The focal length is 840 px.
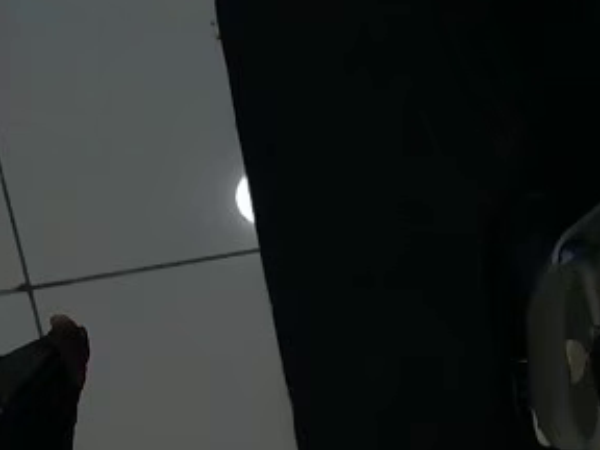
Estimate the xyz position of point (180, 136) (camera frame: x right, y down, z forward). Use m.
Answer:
(-0.084, -0.062, 0.585)

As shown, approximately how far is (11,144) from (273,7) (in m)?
0.210

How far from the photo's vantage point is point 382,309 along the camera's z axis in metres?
0.601

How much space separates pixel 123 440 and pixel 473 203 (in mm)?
314

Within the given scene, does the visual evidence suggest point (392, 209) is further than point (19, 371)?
Yes

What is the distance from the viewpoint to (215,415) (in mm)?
616

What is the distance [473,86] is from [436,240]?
0.353 ft

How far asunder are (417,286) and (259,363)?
0.417 ft

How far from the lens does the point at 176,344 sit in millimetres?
611

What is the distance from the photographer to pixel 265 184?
0.593 m

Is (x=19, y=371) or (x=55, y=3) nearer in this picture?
(x=19, y=371)

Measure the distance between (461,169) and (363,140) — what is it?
7.0 cm

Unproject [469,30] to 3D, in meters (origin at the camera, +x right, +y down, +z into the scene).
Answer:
(0.112, -0.129, 0.561)

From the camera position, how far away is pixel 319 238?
0.597m

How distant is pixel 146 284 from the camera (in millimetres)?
605

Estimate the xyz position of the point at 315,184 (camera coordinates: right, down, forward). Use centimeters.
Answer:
(1.1, -2.8, 59.0)

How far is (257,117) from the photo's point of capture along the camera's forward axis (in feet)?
1.920

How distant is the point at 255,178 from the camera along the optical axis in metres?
0.593

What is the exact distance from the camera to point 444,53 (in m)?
0.565

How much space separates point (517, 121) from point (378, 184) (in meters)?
0.102
